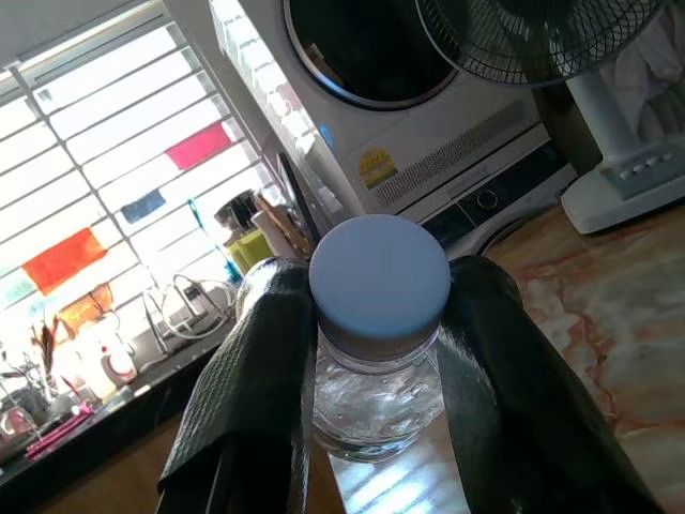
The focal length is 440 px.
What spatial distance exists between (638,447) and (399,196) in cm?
85.2

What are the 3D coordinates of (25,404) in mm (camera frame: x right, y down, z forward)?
(-1077, 499, 1443)

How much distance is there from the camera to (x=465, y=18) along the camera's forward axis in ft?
2.235

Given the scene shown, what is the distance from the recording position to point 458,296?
3.17 inches

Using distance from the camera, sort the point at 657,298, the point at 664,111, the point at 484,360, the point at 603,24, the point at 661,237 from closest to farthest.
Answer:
the point at 484,360
the point at 657,298
the point at 661,237
the point at 603,24
the point at 664,111

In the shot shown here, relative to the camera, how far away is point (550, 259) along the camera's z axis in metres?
0.679

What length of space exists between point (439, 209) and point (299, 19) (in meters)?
0.565

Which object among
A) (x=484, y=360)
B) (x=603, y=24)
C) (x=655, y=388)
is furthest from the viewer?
(x=603, y=24)

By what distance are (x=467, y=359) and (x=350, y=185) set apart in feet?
3.317

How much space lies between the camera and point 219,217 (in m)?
1.387

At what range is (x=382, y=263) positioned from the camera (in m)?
0.086

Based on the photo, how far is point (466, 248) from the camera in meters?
1.071

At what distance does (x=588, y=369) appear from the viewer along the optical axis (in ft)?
1.258

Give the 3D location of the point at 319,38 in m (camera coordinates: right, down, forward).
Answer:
(-0.066, -0.519, 1.036)

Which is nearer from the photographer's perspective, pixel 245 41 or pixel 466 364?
pixel 466 364

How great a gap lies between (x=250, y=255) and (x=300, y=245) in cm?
13.5

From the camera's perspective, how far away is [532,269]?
2.234 ft

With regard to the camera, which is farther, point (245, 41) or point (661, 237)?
point (245, 41)

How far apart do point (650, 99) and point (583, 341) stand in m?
0.768

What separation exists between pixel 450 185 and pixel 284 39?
1.757 ft

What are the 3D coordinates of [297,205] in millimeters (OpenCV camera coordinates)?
(-134, -135, 1172)

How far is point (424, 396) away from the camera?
0.380 feet

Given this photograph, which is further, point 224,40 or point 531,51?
point 224,40
